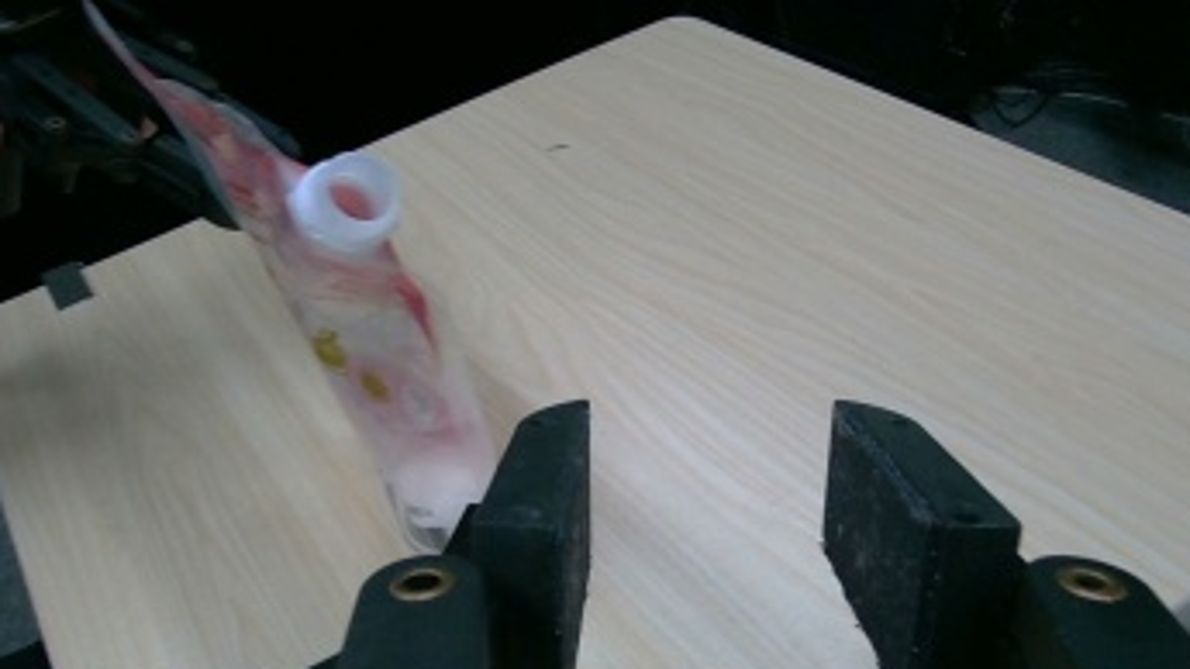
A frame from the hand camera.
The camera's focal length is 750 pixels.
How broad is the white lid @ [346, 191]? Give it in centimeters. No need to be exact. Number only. 2
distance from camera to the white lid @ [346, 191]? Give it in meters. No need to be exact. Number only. 0.16
